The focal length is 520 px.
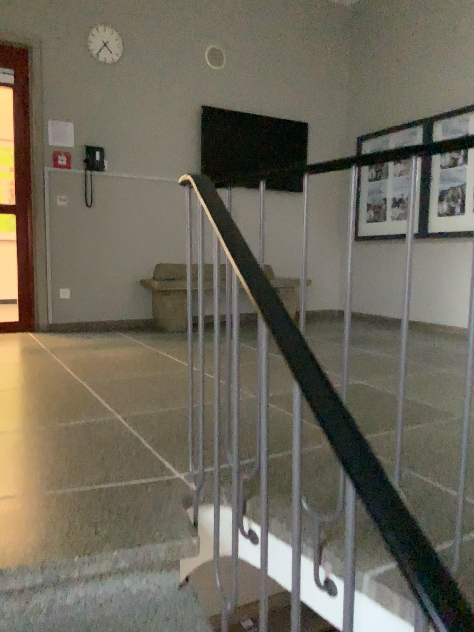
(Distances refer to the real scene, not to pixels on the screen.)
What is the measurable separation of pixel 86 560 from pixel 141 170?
4215 millimetres

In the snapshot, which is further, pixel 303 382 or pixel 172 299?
pixel 172 299

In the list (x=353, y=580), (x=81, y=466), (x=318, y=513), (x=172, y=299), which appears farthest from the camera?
(x=172, y=299)

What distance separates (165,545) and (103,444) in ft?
2.22

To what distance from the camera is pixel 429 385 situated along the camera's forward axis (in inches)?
109

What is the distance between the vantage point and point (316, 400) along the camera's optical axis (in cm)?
71

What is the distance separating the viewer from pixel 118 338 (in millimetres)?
4383

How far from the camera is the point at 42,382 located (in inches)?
109

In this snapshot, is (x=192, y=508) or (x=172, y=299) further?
(x=172, y=299)

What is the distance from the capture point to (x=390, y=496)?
0.61 metres

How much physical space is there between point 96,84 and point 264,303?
14.6ft

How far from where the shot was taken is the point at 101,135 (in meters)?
4.73

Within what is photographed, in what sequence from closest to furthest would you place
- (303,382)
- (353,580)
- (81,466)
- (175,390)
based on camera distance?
(303,382), (353,580), (81,466), (175,390)

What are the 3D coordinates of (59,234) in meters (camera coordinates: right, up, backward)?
(-1.56, 0.66, -4.62)

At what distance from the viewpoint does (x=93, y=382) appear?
2.79m

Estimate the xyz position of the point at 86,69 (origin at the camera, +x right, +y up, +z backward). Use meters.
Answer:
(-1.31, 2.11, -4.59)

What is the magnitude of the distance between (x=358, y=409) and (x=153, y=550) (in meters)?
1.39

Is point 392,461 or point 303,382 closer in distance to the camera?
point 303,382

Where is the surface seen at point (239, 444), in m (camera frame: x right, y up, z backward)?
(0.01, -0.45, -1.76)

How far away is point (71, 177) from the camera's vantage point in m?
4.62

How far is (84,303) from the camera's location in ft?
15.7

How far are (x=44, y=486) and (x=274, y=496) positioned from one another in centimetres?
69

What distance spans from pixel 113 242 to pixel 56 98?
1.30 meters
